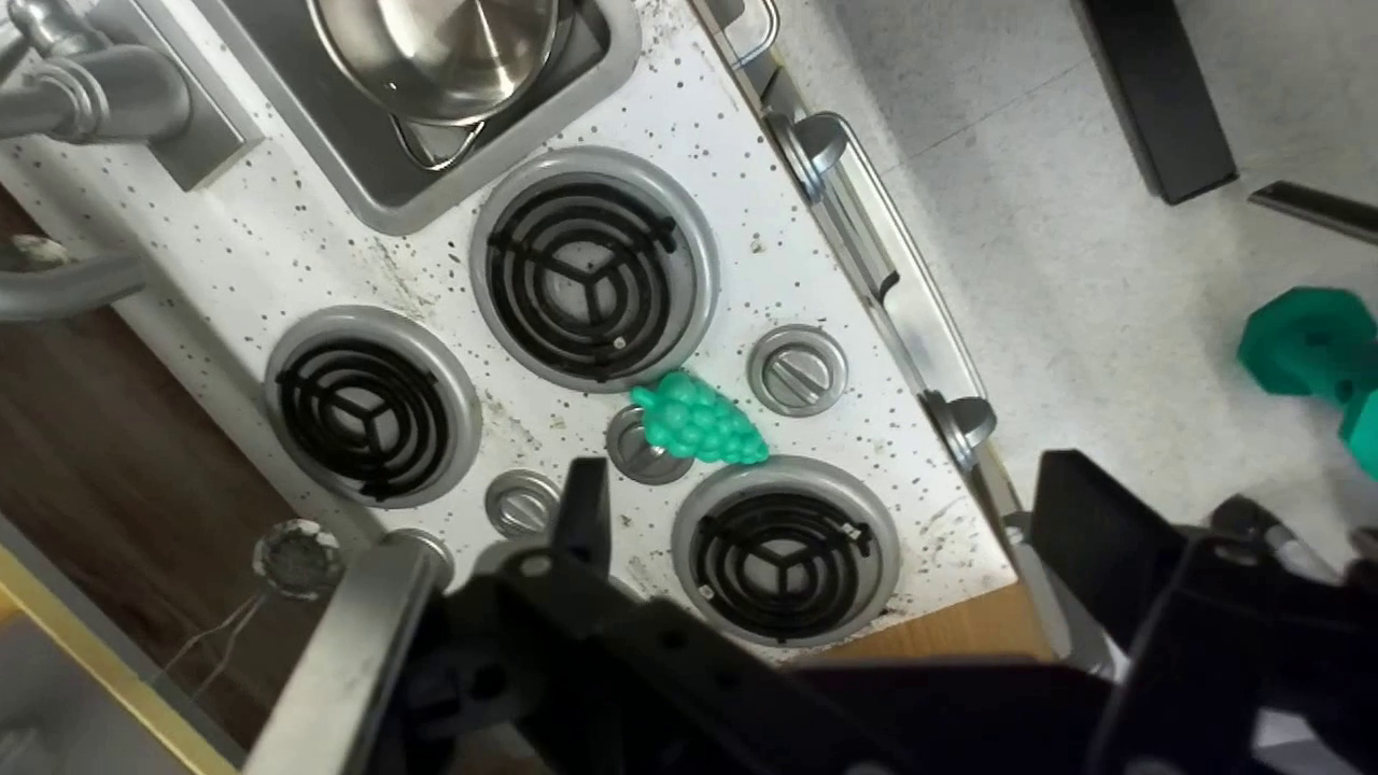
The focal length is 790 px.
Width across the green grape toy at x=695, y=426, please. No need to be exact.
=> 4 cm.
The green grape toy at x=695, y=426 length? No need to be exact.
=> 9 cm.
I want to know how far the green grape toy at x=695, y=426 is from the camera. No need to be exact.
=> 42 cm.
